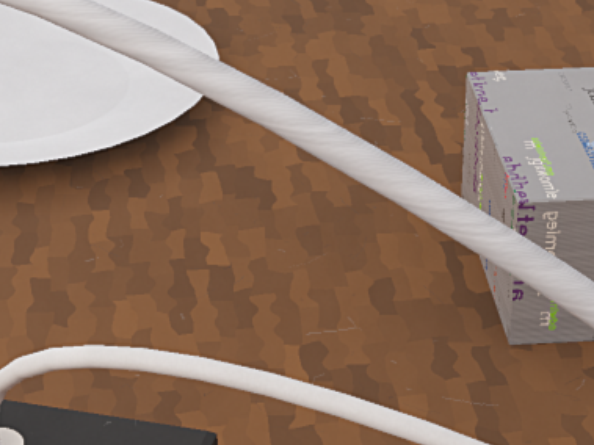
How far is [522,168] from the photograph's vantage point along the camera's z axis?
738 mm

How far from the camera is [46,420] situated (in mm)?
468

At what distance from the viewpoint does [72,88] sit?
96.3 cm

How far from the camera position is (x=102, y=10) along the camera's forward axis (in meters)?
0.389

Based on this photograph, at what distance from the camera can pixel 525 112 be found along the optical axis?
784mm

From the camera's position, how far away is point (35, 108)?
94.1cm

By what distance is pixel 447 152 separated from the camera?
0.903 meters

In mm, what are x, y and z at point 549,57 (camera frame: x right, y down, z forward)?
(144, -94, 1004)

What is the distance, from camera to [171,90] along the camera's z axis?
0.941 meters

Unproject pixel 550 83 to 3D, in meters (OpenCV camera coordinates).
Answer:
(0.117, -0.064, 0.810)

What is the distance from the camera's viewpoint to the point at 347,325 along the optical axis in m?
0.764

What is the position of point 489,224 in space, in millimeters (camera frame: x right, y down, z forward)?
(41, 0, 377)
